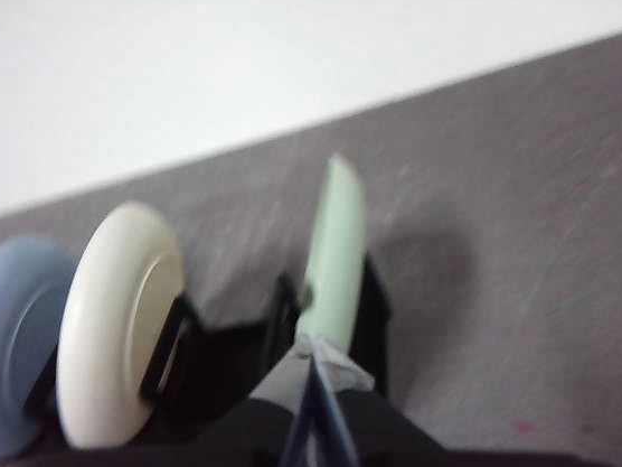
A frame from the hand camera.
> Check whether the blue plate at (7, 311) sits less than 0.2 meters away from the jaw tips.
no
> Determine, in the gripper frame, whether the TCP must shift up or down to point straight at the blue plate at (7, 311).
down
